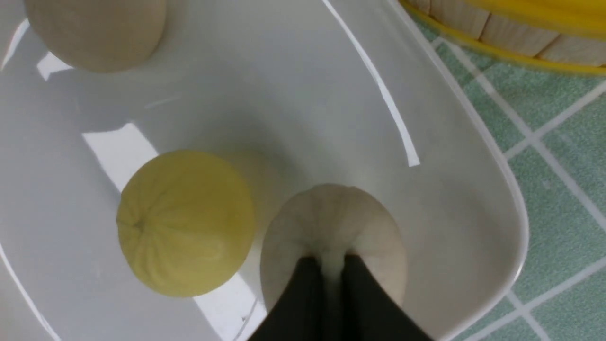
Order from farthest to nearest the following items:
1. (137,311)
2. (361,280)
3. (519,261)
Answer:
(137,311) > (519,261) > (361,280)

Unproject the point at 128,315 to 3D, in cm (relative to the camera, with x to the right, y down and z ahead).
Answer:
(-8.4, 6.3, 19.9)

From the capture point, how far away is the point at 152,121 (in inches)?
7.32

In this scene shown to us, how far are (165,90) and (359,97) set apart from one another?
0.083 metres

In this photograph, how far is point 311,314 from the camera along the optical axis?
0.085 meters

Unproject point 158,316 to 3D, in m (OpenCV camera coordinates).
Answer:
(-0.069, 0.062, 0.194)

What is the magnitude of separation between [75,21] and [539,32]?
0.146m

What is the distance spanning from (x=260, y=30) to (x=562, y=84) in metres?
0.111

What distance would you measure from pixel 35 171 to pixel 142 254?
9.7 centimetres

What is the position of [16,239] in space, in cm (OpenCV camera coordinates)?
(-14.5, 3.0, 21.1)

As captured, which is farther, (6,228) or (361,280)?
(6,228)

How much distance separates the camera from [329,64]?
161mm

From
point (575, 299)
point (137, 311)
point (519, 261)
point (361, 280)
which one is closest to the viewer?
point (361, 280)

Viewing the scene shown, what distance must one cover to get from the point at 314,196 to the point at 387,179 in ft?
0.135

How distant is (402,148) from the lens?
0.154m

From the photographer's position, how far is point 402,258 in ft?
0.428

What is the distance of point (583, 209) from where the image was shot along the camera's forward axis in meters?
0.149

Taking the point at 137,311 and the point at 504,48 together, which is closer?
the point at 504,48

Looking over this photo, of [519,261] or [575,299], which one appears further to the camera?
[575,299]

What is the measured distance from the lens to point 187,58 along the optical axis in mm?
178

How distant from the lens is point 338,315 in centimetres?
10.1

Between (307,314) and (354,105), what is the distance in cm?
9.3

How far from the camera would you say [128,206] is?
0.497 ft
